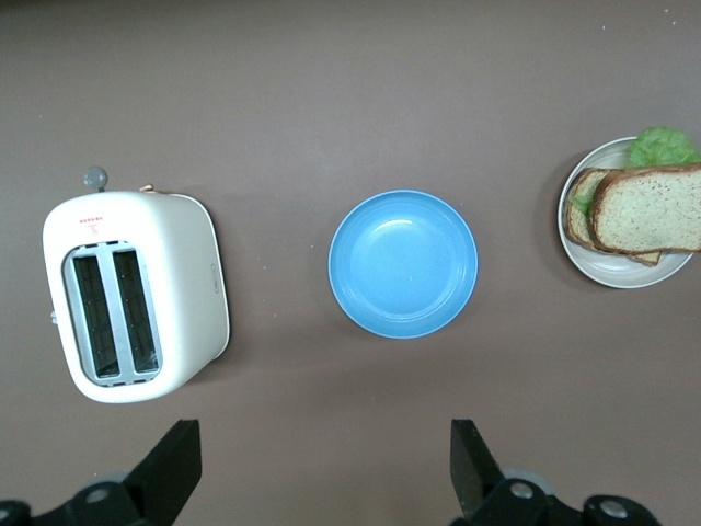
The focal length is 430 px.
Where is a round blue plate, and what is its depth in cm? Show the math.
Location: (404, 263)
Edges: (328, 264), (478, 264)
Size in the image = 478 - 328 = 150 px
Actual size: about 19.8 cm
Distance from the camera = focal length * actual size / size in the image = 430 * 19.8 / 150 = 56.8 cm
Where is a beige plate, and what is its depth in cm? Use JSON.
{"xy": [613, 270], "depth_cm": 57.7}
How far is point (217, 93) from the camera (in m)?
0.560
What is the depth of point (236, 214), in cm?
57.8
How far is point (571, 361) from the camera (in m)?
0.598
